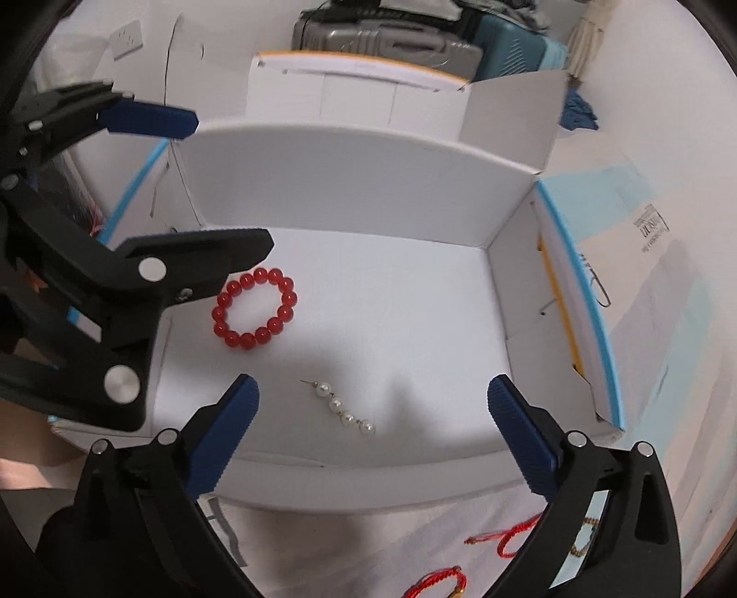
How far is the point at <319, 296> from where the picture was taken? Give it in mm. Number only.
247
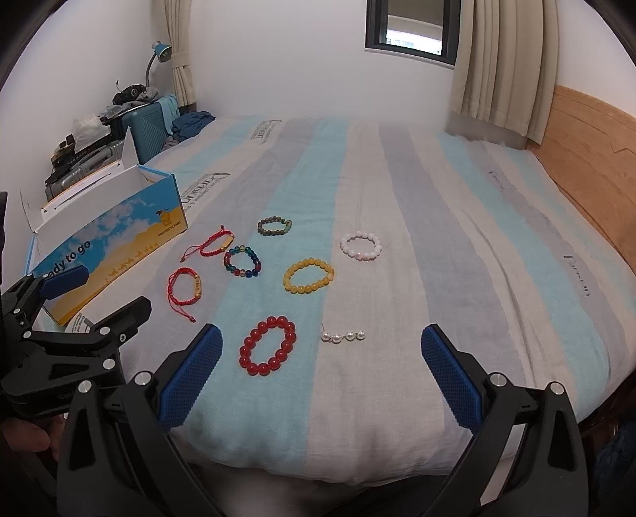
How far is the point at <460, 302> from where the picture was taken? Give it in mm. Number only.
321
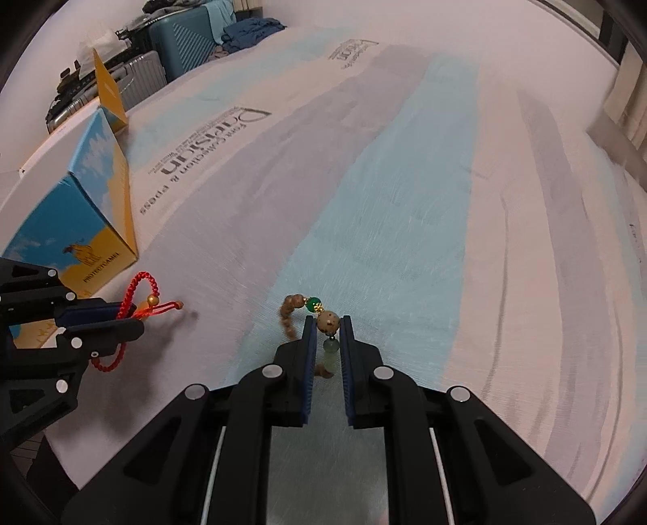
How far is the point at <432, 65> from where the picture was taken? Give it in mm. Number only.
509
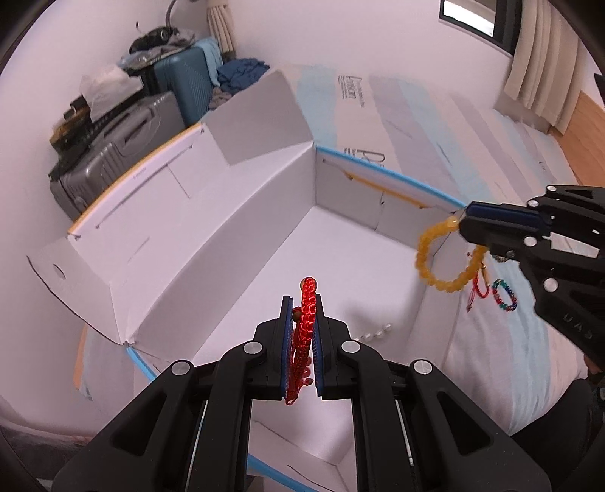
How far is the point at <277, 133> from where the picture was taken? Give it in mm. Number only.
325
